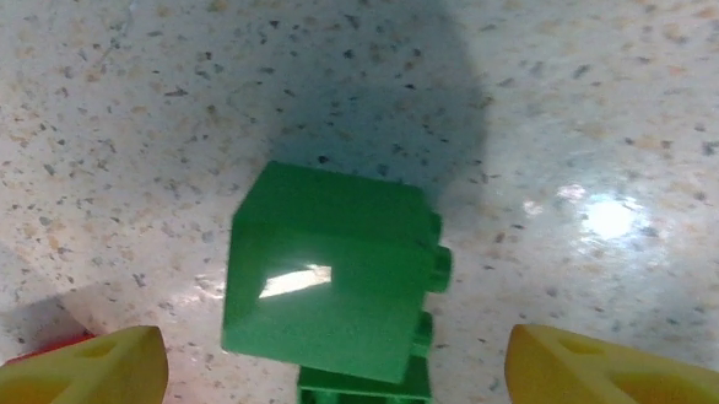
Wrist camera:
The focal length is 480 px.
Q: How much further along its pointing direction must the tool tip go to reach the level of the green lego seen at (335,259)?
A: 0.2 inches
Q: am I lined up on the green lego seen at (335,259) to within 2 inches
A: yes
